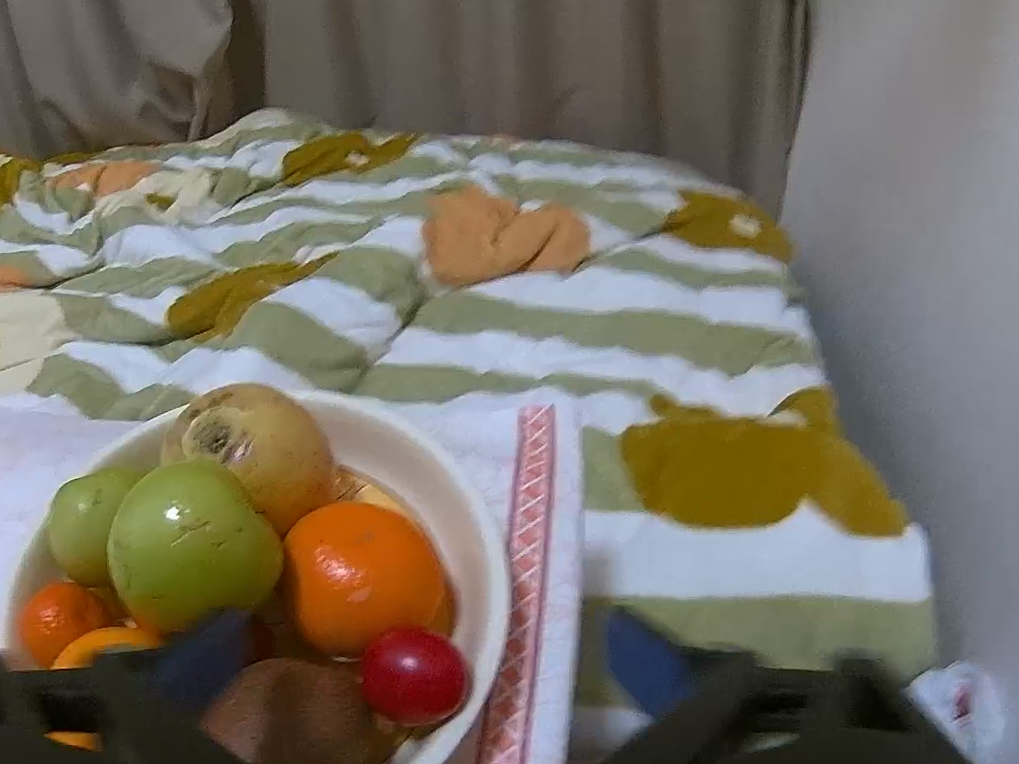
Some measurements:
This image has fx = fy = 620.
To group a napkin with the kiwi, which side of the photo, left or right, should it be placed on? left
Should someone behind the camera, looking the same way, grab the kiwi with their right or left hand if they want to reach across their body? right
